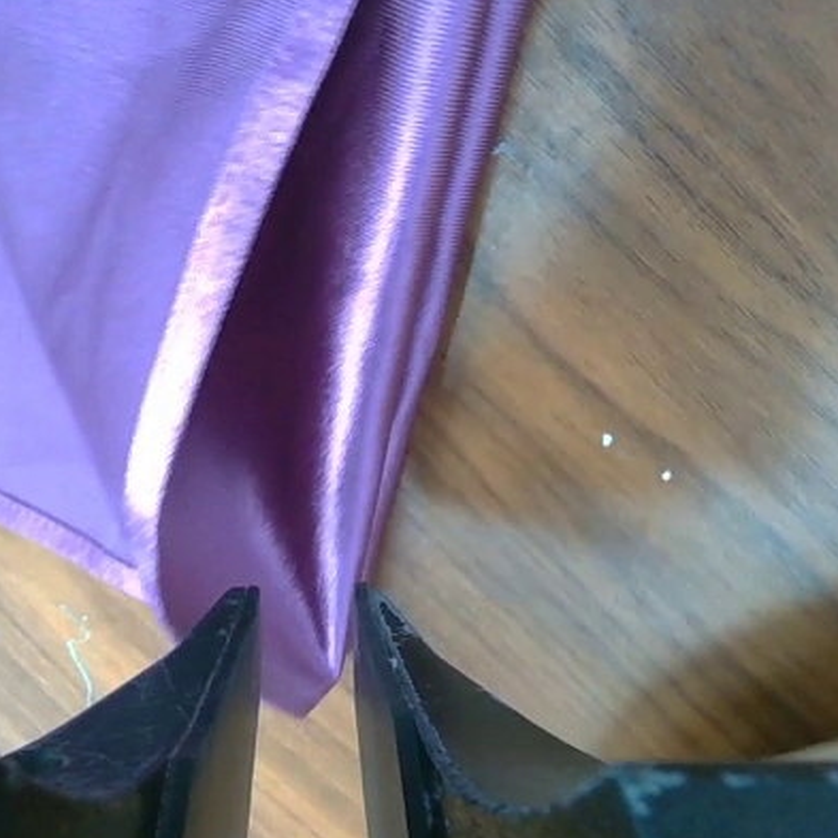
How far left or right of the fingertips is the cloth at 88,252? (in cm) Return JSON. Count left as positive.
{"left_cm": 4.2}
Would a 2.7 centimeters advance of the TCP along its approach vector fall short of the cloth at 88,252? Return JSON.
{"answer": true}
